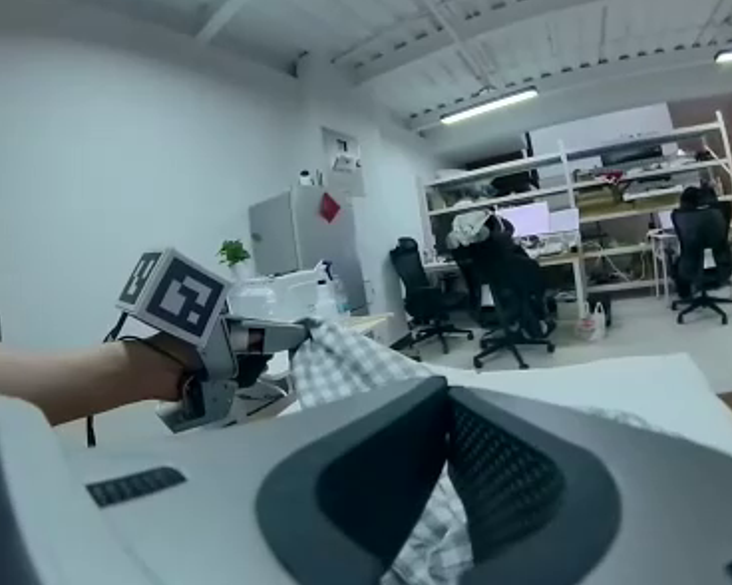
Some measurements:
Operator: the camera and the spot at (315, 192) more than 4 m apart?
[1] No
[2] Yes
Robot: [1]
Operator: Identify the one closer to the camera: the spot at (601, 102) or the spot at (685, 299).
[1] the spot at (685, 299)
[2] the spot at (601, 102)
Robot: [1]
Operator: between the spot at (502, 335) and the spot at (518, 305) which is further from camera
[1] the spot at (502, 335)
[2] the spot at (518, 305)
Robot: [1]
